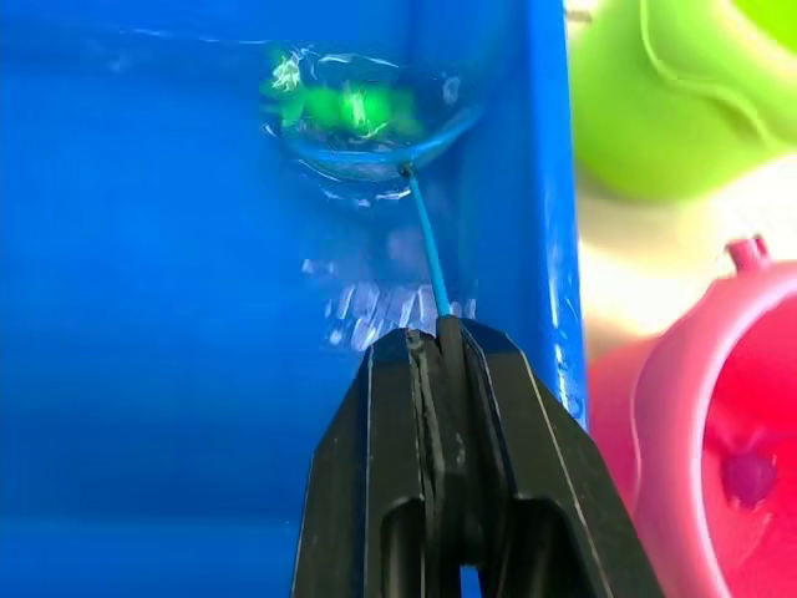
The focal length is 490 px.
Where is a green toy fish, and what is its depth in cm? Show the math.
Location: (371, 111)
Endpoints: (262, 83), (422, 132)
Size in pixels = √((422 − 262)² + (132 − 83)²) = 167 px
True size ≈ 6.2 cm
Distance from the camera = focal length × true size / size in pixels = 490 × 6.2 / 167 = 18.2 cm
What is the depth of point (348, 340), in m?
0.169
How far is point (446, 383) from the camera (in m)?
0.073
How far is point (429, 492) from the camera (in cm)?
6.0
